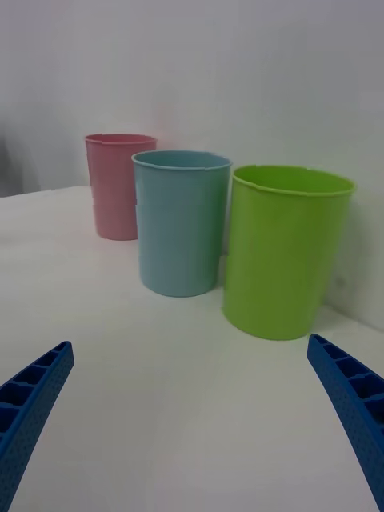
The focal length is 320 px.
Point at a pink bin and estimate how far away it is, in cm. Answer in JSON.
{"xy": [117, 188], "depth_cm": 69.2}
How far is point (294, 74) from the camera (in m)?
0.48
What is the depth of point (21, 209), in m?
0.91
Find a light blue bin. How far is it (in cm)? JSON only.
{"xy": [180, 225], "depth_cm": 48.8}
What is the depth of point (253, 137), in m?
0.56
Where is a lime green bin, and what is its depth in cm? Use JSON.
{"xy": [285, 253], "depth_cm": 39.4}
